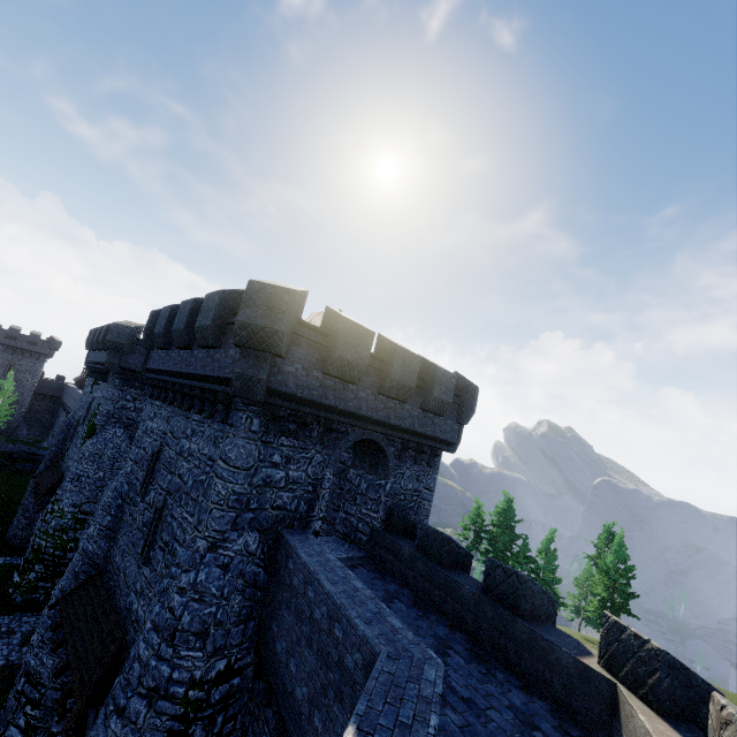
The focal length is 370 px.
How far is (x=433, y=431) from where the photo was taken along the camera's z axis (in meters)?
15.3

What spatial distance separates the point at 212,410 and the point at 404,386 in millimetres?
6427

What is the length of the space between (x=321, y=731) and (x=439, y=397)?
10331 mm

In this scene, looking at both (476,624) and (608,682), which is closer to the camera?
(608,682)

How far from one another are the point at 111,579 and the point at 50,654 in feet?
12.2

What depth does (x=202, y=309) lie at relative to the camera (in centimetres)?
1212

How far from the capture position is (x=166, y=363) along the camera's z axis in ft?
49.0

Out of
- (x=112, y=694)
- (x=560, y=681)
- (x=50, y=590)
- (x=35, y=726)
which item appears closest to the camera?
(x=560, y=681)

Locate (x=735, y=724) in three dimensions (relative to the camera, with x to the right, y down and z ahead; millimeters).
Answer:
(4354, 4231, 4375)

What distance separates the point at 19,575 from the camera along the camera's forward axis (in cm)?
2175

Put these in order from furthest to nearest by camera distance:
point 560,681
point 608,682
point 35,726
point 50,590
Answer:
point 50,590 > point 35,726 > point 560,681 > point 608,682

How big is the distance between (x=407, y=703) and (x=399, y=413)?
369 inches

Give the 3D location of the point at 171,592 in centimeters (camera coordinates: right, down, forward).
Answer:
(-504, 571, 940)

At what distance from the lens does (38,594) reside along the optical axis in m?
21.3

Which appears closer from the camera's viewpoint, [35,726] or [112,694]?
[112,694]

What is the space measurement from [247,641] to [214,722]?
164 centimetres

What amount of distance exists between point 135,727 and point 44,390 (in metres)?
73.6

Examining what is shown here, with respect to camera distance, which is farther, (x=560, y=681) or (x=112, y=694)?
(x=112, y=694)

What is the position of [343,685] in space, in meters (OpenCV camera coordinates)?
(-0.43, 5.50, 6.38)

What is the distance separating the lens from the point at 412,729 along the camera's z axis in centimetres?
438

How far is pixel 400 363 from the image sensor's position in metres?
12.9

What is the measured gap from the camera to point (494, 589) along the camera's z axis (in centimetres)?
929

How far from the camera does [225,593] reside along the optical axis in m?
9.20
